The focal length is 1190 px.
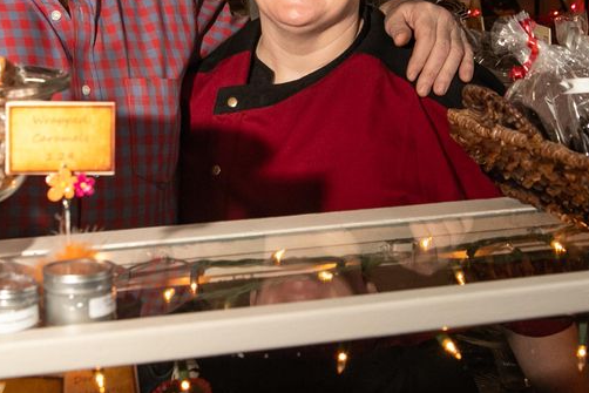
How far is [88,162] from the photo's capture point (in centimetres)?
114

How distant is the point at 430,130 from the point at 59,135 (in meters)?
0.90

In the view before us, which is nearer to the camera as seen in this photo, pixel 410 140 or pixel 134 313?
pixel 134 313

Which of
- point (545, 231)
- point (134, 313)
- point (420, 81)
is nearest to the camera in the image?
point (134, 313)

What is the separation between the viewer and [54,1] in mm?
1939

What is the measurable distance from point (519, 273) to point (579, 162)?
0.50ft

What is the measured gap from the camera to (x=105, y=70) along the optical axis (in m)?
1.97

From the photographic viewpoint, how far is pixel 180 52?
204 centimetres

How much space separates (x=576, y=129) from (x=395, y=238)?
0.80ft

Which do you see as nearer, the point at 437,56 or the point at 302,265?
the point at 302,265

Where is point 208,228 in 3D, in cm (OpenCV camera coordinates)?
(-10, 4, 145)

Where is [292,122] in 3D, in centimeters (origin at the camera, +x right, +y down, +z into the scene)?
(0, -12, 191)

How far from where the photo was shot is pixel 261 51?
2.00 metres

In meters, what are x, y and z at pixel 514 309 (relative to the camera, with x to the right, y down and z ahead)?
(0.22, 0.11, 1.21)

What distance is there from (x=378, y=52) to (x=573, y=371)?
0.70m

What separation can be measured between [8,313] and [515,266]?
0.53 meters

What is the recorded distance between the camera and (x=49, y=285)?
111 cm

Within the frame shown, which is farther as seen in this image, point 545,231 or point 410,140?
point 410,140

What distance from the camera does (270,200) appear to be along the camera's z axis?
1.89 metres

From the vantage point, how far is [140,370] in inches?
47.1

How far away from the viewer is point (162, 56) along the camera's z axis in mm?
2022

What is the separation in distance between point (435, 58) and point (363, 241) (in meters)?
0.61

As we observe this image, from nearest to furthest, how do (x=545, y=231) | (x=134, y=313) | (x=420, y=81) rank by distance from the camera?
(x=134, y=313) → (x=545, y=231) → (x=420, y=81)
